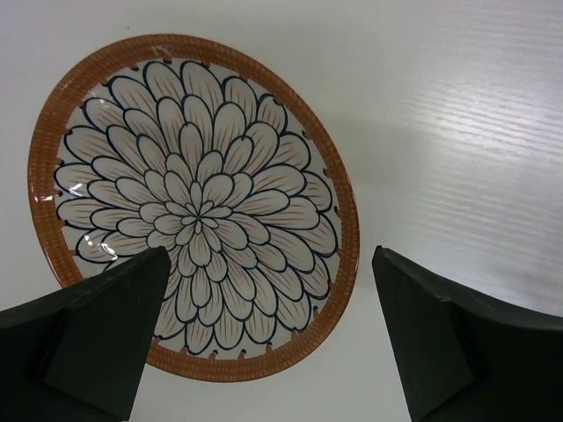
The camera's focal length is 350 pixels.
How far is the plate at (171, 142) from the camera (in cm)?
18.8
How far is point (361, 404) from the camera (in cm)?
23.9
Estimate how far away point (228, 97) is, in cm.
18.3
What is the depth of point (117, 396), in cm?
10.2
